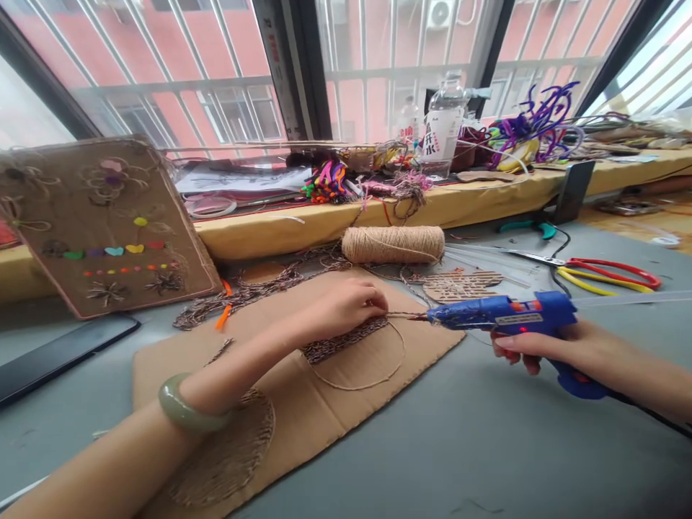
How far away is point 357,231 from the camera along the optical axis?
366mm

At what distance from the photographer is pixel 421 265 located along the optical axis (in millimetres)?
401

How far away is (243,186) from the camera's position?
17.30 inches

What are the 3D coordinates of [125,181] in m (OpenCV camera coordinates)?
(-0.301, -0.142, 0.301)

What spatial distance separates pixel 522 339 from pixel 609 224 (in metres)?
0.579

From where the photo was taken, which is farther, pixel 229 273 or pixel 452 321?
pixel 229 273

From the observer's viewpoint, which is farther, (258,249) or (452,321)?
(258,249)

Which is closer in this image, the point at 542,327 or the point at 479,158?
the point at 542,327

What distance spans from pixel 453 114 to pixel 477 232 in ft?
0.957

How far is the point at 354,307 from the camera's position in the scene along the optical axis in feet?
0.776

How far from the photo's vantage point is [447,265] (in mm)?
395

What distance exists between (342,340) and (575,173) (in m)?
0.598

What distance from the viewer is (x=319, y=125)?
0.797 metres

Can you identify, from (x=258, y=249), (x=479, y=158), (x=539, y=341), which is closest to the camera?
(x=539, y=341)

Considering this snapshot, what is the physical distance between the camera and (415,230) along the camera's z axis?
363 mm

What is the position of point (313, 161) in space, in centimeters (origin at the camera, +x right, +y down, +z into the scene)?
(-9.5, -37.7, 65.4)

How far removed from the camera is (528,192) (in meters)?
0.473

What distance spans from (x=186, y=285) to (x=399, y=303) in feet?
1.089

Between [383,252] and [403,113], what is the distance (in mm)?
673

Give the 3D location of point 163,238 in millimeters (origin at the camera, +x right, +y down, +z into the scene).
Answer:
(-275, -42, 334)

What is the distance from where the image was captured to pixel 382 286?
1.152ft

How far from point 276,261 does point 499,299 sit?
1.191 feet

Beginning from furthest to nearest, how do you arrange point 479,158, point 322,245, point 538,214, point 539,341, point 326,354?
1. point 479,158
2. point 538,214
3. point 322,245
4. point 326,354
5. point 539,341
